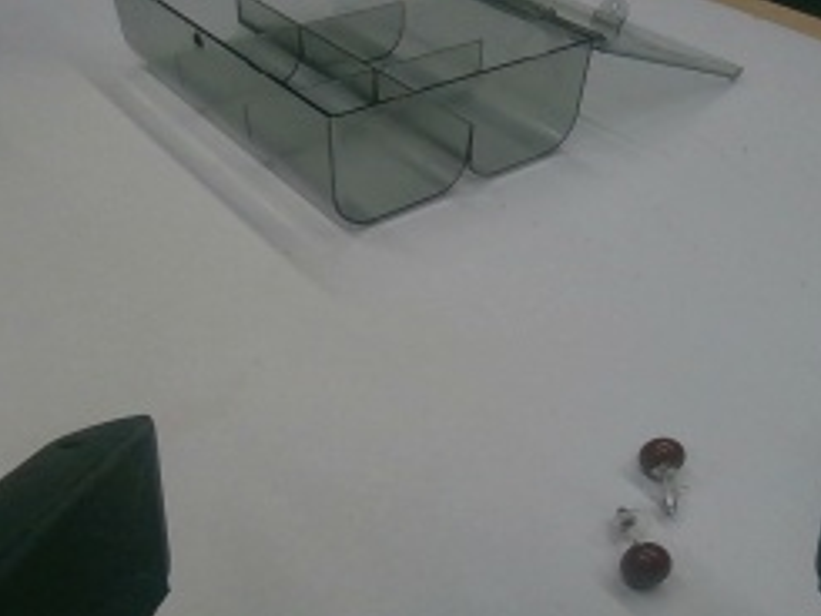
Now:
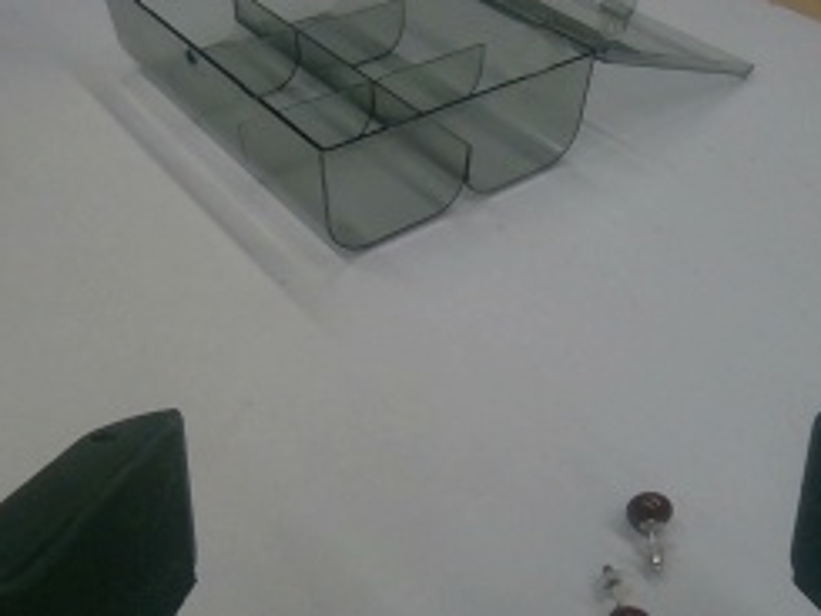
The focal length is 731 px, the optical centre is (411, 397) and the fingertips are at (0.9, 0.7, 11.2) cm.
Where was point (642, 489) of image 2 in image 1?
[654, 436]
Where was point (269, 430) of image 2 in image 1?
[275, 388]
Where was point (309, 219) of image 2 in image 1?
[314, 196]
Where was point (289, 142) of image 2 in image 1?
[296, 117]
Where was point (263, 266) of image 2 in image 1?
[268, 240]
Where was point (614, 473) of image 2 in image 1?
[624, 425]
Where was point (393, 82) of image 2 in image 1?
[396, 70]
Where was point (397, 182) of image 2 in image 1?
[399, 163]
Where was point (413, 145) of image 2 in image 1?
[416, 129]
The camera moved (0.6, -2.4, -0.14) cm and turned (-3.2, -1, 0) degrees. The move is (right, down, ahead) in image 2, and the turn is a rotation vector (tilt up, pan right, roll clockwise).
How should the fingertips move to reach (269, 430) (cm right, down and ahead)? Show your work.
Match in image 1: (275, 388)
Lens distortion: small
With the camera's turn undone = (275, 388) rotated by (3.2, 1, 0) degrees = (288, 347)
Parallax in y = 347 - 430 = -83 px
Pixels from centre = 347 - 397 = -50 px
Depth = (focal length * move down - pixels from centre * move ahead) / parallax = (731 * (-2.4) - (-50) * (-0.14)) / (-83) = (-1754.4 - 7) / (-83) = -1761.4 / (-83) = 21.2 cm
Right of the camera = (x - centre x) * depth / focal length = (269 - 411) * 21.2 / 731 = -4.1 cm
Down from the camera = (y - centre y) * depth / focal length = (430 - 397) * 21.2 / 731 = 1.0 cm
From the fingertips = (right, down, depth) - fingertips = (-4.1, 1.0, 21.2) - (0.9, 0.7, 11.2) = (-5.0, 0.3, 10.0) cm
Between the fingers? no
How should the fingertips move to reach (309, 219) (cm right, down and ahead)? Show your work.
Match in image 1: (314, 196)
Lens distortion: small
With the camera's turn undone = (314, 196) rotated by (3.2, 1, 0) degrees = (325, 152)
Parallax in y = 152 - 219 = -67 px
Pixels from centre = 152 - 397 = -245 px
Depth = (focal length * move down - pixels from centre * move ahead) / parallax = (731 * (-2.4) - (-245) * (-0.14)) / (-67) = (-1754.4 - 34.3) / (-67) = -1788.7 / (-67) = 26.7 cm
Right of the camera = (x - centre x) * depth / focal length = (309 - 411) * 26.7 / 731 = -3.7 cm
Down from the camera = (y - centre y) * depth / focal length = (219 - 397) * 26.7 / 731 = -6.5 cm
From the fingertips = (right, down, depth) - fingertips = (-3.7, -6.5, 26.7) - (0.9, 0.7, 11.2) = (-4.6, -7.2, 15.5) cm
Between the fingers? no
